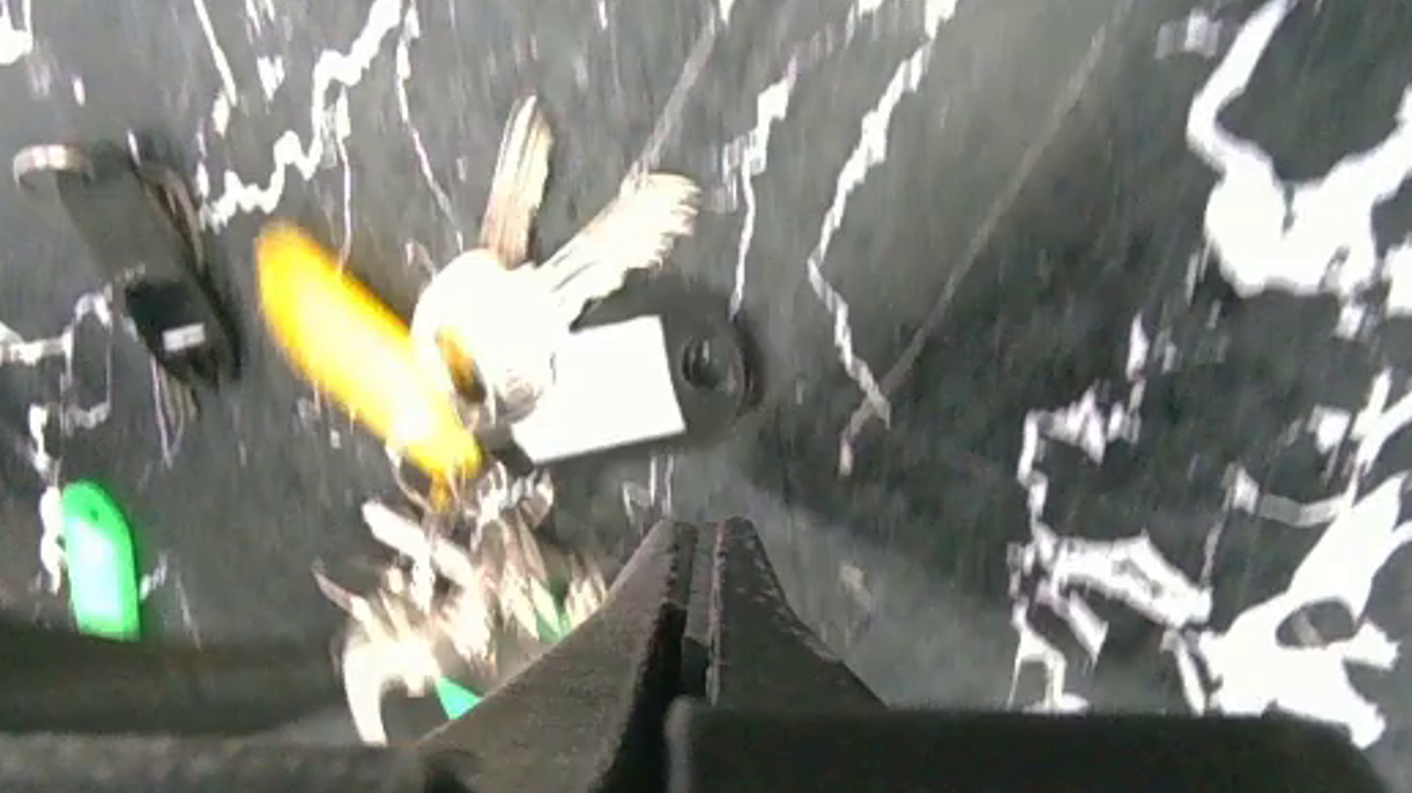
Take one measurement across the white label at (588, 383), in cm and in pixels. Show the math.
Actual span ≈ 1.8 cm
Opposite edges: (578, 333), (603, 451)
Span in pixels = √((603 - 578)² + (451 - 333)²) = 121 px
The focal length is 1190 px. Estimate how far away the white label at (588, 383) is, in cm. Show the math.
Distance from the camera = focal length × actual span / span in pixels = 1190 × 1.8 / 121 = 17.7 cm
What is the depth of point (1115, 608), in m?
0.142
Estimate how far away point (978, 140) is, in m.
0.128
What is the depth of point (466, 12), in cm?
15.6
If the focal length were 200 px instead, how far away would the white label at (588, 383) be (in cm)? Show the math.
Distance from the camera = focal length × actual span / span in pixels = 200 × 1.8 / 121 = 3.0 cm
